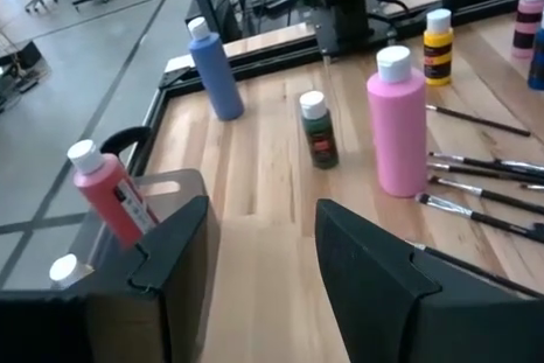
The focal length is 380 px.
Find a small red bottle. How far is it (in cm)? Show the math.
Pixel: (104, 183)
Endpoints: (91, 204), (129, 175)
Apparent size = sqrt((129 - 91)^2 + (204 - 175)^2) = 48 px
Actual size: about 4.9 cm
Distance from the camera = focal length * actual size / apparent size = 380 * 4.9 / 48 = 38.8 cm
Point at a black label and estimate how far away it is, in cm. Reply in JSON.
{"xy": [522, 37], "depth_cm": 49.7}
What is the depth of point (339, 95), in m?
0.588
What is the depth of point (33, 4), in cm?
564.0
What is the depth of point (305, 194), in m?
0.458
